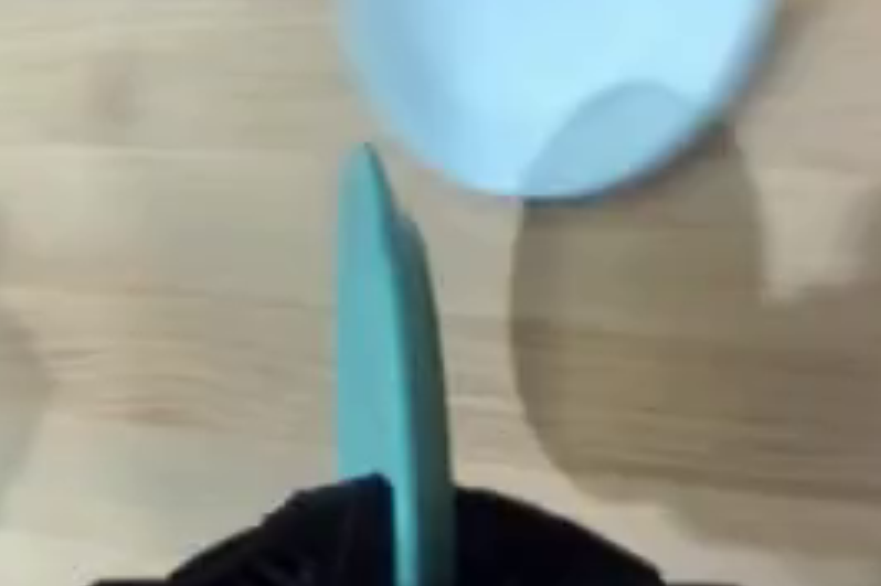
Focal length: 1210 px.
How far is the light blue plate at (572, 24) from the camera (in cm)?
32.8
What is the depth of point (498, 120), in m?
0.34
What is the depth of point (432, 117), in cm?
34.2
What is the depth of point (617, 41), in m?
0.32
